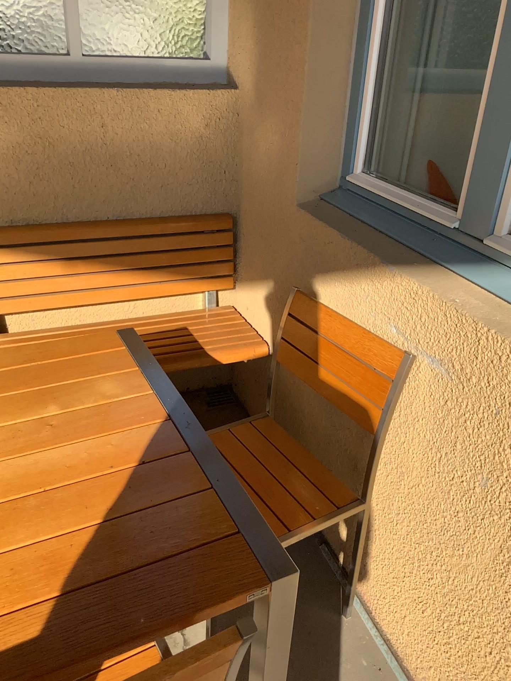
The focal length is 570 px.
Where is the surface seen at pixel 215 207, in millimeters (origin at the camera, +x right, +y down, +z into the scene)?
(-166, -529, 2297)

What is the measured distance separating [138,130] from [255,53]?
0.49 m

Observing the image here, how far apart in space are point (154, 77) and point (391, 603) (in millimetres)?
1866

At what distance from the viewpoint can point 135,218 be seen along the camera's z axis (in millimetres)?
2184

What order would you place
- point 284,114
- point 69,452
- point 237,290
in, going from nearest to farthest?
point 69,452 → point 284,114 → point 237,290

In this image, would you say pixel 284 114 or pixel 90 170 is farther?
pixel 90 170

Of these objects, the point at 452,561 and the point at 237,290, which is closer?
the point at 452,561

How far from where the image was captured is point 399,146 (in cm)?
195

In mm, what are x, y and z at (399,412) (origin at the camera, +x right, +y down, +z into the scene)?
(344, 178, 1372)

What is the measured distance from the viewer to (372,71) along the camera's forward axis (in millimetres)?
1613

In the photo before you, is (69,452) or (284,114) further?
(284,114)

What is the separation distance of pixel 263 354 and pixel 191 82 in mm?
1014

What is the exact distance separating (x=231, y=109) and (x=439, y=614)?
5.86 ft

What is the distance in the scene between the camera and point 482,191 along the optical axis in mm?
1229

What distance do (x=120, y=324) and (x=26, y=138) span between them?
0.74 metres

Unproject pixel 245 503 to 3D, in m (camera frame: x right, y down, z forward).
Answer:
(-0.02, 0.29, 1.01)

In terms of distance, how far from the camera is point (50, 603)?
2.60 feet

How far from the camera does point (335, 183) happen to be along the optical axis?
180 cm

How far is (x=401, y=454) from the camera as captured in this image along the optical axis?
4.54ft

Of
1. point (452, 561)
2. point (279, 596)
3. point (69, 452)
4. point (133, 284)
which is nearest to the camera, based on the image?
point (279, 596)

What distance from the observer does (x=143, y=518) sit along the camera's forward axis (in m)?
0.95

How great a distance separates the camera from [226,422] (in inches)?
93.8

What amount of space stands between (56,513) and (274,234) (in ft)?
4.15
